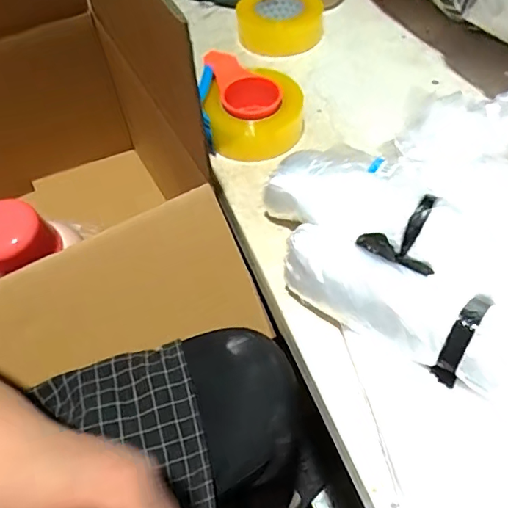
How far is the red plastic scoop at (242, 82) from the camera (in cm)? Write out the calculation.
Edges: (203, 59), (279, 108)
Actual size ≈ 11.9 cm
Size in the image = √((279 − 203)² + (108 − 59)²) = 90 px
Focal length ≈ 510 px
Depth = focal length × actual size ÷ size in the image = 510 × 11.9 ÷ 90 = 67.4 cm
